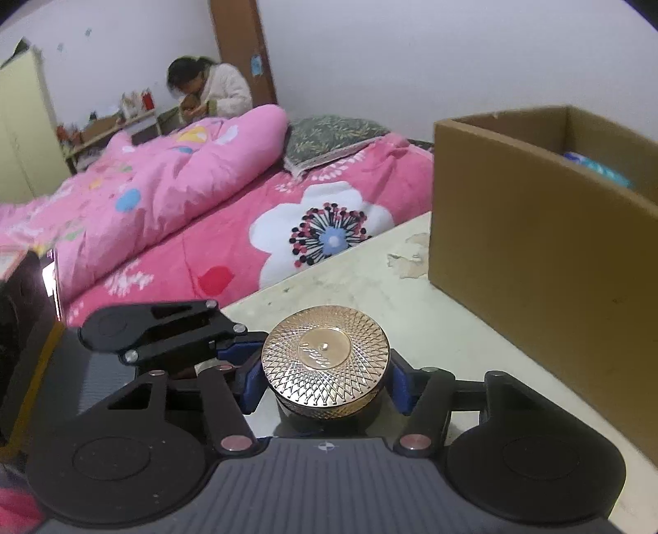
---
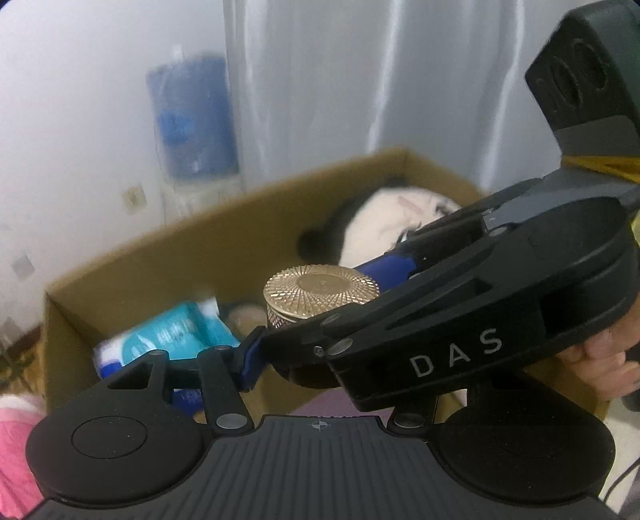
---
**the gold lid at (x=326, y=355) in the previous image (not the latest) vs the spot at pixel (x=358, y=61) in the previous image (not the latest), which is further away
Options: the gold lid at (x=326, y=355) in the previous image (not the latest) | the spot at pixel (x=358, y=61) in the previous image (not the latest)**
the spot at pixel (x=358, y=61) in the previous image (not the latest)

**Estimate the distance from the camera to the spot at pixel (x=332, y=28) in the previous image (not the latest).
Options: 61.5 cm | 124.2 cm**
124.2 cm

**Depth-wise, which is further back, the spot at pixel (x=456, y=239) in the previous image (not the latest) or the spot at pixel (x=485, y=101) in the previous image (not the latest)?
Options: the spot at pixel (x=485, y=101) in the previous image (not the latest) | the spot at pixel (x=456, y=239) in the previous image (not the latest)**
the spot at pixel (x=485, y=101) in the previous image (not the latest)

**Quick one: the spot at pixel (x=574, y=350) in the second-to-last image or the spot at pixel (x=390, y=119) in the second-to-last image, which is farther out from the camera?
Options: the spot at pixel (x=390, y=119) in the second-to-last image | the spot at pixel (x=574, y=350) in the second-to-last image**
the spot at pixel (x=390, y=119) in the second-to-last image

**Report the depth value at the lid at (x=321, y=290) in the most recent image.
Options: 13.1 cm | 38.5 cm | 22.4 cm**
13.1 cm

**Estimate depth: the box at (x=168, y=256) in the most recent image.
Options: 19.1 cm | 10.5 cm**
19.1 cm

